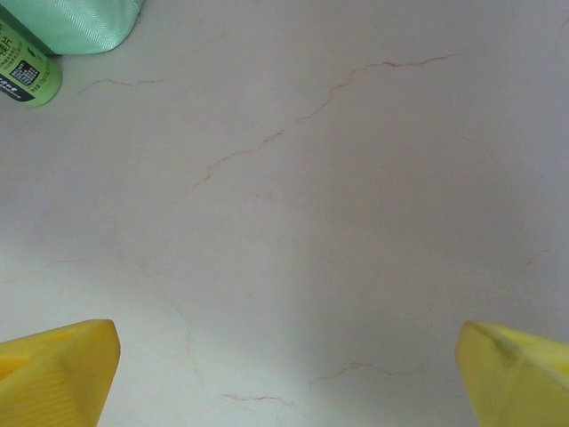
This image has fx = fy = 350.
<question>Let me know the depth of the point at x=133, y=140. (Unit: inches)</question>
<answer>11 in</answer>
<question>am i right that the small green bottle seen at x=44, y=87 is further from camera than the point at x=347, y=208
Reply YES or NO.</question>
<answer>YES</answer>
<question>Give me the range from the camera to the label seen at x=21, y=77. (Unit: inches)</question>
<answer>12 in</answer>
